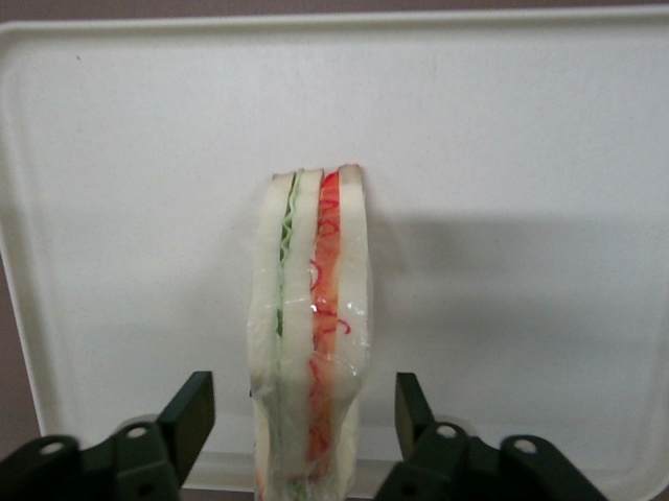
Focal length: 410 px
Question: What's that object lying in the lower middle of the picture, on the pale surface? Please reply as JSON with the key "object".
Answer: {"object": "sandwich"}

Question: How much extra depth does the sandwich at (312, 312) have over point (567, 472)?
Answer: Around 3 in deeper.

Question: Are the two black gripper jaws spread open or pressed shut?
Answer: Spread open

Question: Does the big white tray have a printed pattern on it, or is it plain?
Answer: The tray is plain white with no printed pattern.

